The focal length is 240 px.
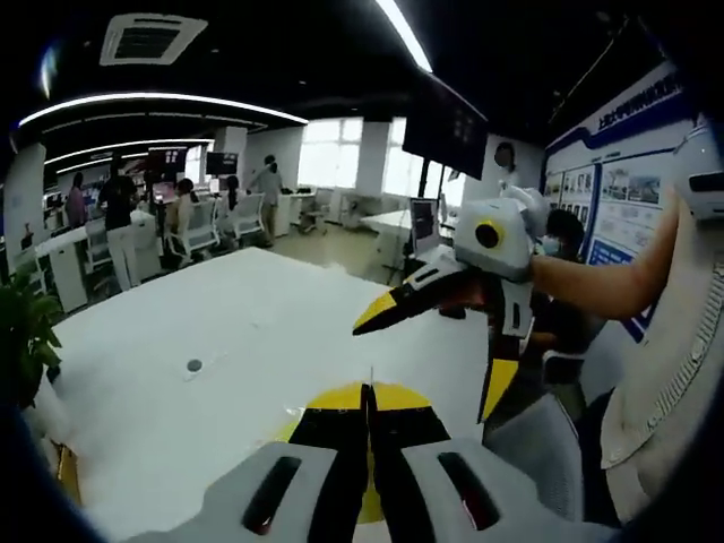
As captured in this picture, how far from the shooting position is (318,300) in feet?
2.56

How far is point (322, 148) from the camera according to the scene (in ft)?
16.68

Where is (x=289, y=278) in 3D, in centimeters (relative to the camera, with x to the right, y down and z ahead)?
(-30.2, 2.9, 90.5)

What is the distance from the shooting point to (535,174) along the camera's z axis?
3.38m

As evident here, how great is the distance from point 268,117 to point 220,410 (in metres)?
6.39

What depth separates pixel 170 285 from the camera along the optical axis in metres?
0.70

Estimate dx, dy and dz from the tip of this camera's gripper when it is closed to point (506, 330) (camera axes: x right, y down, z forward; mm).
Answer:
(112, -4, 36)

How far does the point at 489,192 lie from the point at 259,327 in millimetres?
4529

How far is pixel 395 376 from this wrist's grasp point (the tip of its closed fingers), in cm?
42.0

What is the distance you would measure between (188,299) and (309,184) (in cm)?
530.7

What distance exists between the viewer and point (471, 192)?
407.7 centimetres

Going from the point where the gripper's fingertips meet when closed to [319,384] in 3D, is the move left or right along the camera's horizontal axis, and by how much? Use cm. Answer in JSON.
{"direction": "left", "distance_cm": 9.4}

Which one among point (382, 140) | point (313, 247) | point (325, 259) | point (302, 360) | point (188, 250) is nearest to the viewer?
point (302, 360)

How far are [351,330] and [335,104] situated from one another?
4950 millimetres

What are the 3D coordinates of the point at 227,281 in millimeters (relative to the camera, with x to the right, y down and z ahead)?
(-533, 37, 816)

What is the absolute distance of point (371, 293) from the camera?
2.863ft

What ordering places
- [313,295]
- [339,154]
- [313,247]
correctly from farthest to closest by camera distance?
[339,154], [313,247], [313,295]

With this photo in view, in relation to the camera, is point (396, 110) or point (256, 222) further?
point (396, 110)

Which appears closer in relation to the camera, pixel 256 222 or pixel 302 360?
pixel 302 360

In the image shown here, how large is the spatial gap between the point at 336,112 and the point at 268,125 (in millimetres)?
2184

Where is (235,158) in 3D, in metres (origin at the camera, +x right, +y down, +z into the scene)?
(-2.051, -1.767, 3.070)

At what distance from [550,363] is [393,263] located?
8.939ft

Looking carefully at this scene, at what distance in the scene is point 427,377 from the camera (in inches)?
19.68

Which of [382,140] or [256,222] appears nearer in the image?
[256,222]

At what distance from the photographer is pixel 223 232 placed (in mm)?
2748

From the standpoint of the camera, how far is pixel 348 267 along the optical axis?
3213 mm

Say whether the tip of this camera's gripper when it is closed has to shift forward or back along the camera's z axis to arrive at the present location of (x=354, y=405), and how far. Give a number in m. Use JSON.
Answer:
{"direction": "back", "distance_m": 0.042}
